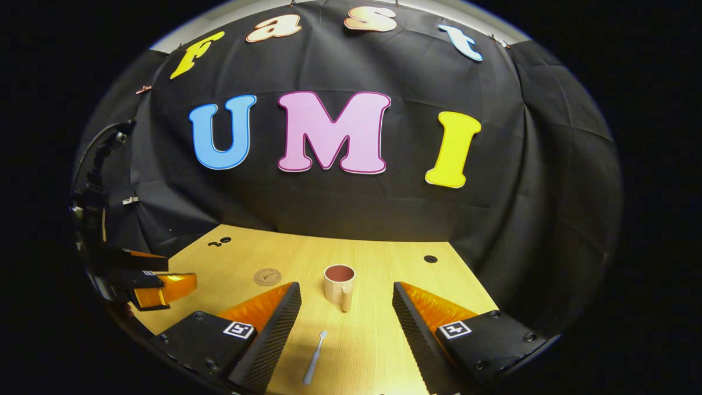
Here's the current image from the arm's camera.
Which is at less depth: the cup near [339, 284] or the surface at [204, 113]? the cup near [339, 284]
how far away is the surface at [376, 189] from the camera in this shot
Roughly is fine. 63 cm
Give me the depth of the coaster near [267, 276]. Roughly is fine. 49 cm
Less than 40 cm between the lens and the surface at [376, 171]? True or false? false
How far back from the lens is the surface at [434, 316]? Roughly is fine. 8 cm
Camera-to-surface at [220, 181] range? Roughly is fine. 63 cm
